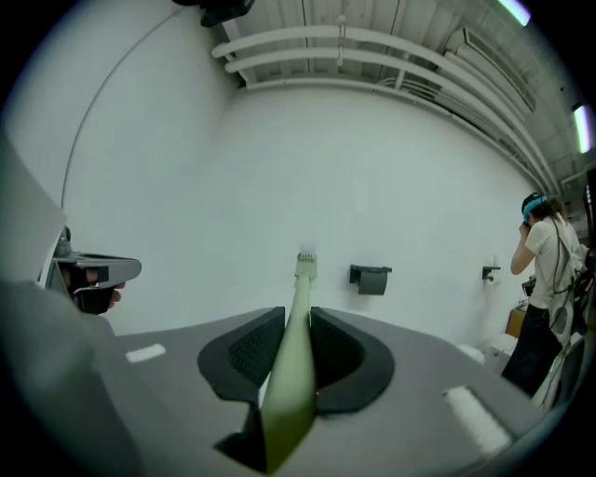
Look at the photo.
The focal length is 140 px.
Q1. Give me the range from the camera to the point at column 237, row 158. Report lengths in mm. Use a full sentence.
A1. The point at column 237, row 158 lies at roughly 814 mm from the camera.

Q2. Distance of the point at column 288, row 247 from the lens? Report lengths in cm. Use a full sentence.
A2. The point at column 288, row 247 sits 71.4 cm from the camera.

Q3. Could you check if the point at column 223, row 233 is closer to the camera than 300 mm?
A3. No.

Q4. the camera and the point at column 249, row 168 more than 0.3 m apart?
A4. Yes.

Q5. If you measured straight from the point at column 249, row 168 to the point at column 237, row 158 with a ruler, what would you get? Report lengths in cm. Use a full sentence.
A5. The Euclidean distance from the point at column 249, row 168 to the point at column 237, row 158 measures 12.9 cm.

